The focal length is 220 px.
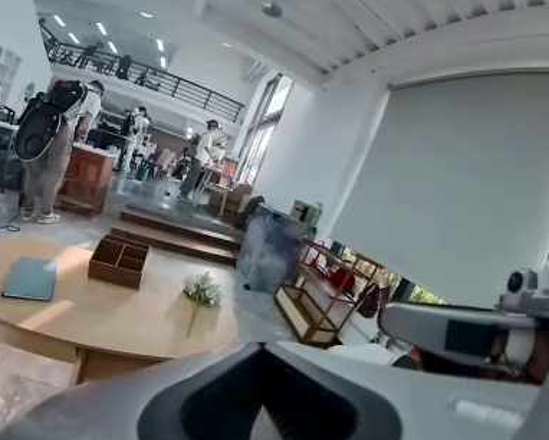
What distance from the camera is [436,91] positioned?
5.098ft

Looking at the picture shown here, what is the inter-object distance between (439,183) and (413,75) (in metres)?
1.176

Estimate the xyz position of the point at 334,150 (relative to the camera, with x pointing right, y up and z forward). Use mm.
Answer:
(661, 771, 2322)

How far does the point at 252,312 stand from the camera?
5.330ft

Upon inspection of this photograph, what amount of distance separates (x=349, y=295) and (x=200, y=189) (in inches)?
120.23

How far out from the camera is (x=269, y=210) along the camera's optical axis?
2.028 m

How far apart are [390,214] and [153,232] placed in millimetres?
2349

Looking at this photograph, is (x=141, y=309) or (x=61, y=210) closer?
(x=141, y=309)

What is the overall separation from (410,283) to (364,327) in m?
0.468

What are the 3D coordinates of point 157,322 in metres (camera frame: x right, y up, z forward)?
(-0.353, -0.312, 0.559)

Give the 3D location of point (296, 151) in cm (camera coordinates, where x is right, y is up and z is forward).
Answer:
(32.4, 97.7, 303.7)

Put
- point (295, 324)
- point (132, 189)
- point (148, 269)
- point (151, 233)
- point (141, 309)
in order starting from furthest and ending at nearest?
point (132, 189) → point (151, 233) → point (295, 324) → point (148, 269) → point (141, 309)

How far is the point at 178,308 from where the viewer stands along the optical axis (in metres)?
0.672

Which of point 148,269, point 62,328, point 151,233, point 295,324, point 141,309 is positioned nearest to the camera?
point 62,328

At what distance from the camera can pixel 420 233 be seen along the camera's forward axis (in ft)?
4.814

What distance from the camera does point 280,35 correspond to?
87.53 inches

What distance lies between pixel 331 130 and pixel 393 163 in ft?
3.034

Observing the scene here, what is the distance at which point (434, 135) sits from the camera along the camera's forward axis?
4.990 feet

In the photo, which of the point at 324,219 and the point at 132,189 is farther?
the point at 132,189

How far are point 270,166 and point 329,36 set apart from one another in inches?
84.05

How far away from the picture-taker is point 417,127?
1.679m

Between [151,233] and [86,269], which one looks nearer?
[86,269]

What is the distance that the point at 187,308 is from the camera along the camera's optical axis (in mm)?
691
